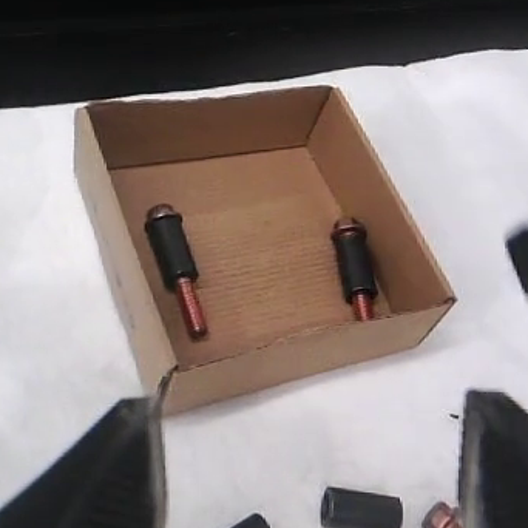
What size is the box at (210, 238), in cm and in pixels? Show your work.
Real size: about 15.8 cm
Opposite edges: (105, 268), (393, 187)
Size in pixels = sqrt((393 - 105)^2 + (268 - 187)^2) = 299 px
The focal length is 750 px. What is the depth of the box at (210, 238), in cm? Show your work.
Depth = focal length * real size / size in pixels = 750 * 15.8 / 299 = 39.6 cm
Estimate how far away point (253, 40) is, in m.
0.541
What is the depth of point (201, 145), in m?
0.443
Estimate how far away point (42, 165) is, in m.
0.419
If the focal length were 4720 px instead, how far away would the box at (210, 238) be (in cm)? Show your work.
Depth = focal length * real size / size in pixels = 4720 * 15.8 / 299 = 249.4 cm
